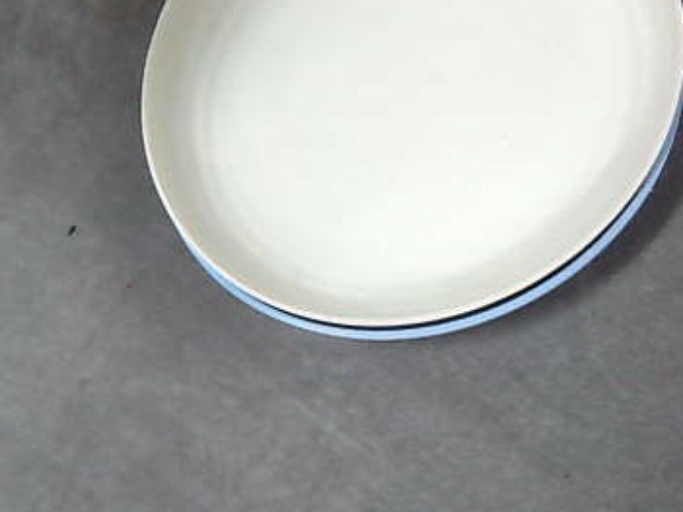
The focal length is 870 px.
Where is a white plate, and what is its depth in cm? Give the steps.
Position in the image: (417, 100)
Edge pixels: (143, 127), (676, 127)
Span in the image = 676 − 143 = 533 px
True span ≈ 19.7 cm
Distance = focal length × true span / span in the image = 870 × 19.7 / 533 = 32.2 cm
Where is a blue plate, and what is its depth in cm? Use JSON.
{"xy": [466, 322], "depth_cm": 31.0}
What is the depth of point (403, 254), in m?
0.341
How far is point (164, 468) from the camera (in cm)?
35.5
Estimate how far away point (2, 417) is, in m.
0.385
